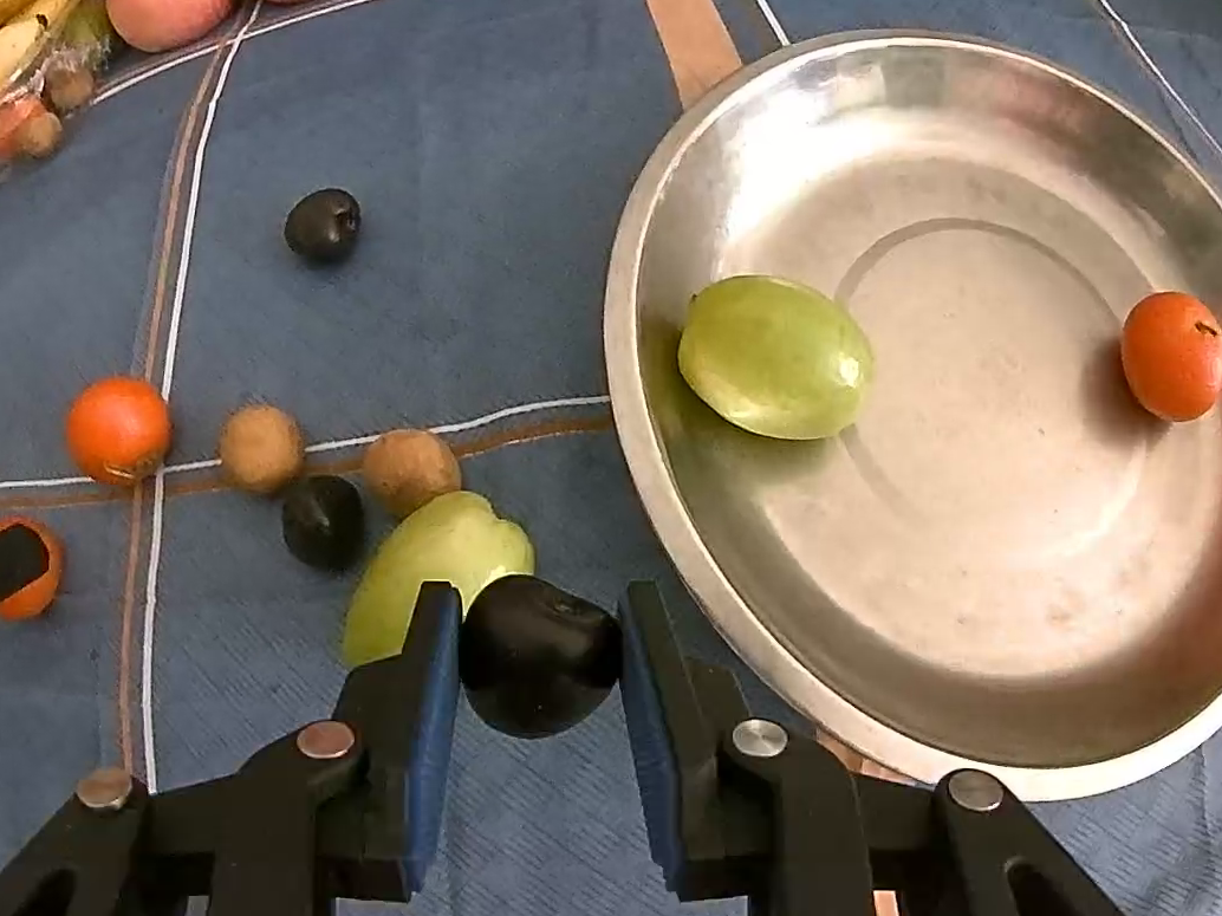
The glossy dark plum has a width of 2.5 cm.
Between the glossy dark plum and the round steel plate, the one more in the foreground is the glossy dark plum.
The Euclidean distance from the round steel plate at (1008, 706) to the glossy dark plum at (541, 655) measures 12.7 cm.
